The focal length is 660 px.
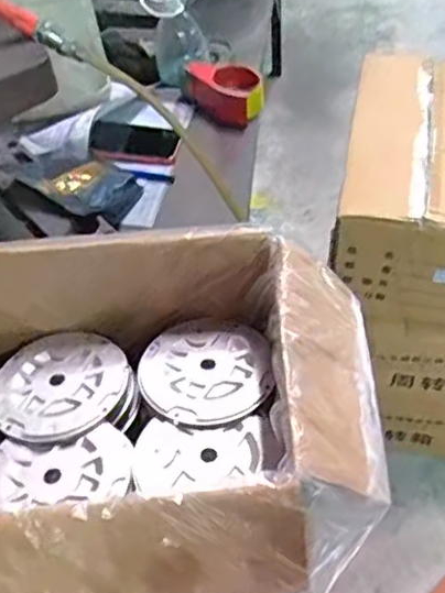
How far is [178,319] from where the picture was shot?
0.704m

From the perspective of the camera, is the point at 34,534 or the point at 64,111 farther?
the point at 64,111

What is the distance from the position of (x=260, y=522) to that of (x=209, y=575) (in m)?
0.060

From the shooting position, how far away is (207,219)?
0.959 m

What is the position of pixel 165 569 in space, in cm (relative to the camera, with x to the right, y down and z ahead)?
(-4.2, 20.3, 47.4)

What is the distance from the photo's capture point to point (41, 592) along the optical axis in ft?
1.563

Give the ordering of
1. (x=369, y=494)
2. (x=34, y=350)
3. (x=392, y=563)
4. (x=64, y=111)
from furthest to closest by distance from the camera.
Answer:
(x=392, y=563), (x=64, y=111), (x=34, y=350), (x=369, y=494)

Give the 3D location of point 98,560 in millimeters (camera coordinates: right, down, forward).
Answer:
(-91, 194, 472)

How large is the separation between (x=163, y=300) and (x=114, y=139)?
486mm

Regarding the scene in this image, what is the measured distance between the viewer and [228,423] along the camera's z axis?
2.028ft

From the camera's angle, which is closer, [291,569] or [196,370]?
[291,569]

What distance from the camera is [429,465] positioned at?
136.6 centimetres

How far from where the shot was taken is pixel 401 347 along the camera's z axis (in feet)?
3.660

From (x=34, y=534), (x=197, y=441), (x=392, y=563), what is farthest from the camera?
(x=392, y=563)

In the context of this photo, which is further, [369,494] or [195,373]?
[195,373]

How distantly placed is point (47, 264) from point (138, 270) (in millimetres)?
85

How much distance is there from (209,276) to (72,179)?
37.0 centimetres

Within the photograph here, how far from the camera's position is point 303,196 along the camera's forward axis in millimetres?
2077

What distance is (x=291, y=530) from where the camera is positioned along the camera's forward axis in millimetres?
465

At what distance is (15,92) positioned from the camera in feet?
2.157

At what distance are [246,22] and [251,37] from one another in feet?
0.146

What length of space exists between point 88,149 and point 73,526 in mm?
688

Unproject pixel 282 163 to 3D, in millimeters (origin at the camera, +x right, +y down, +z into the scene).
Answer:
(186, -403, 2040)
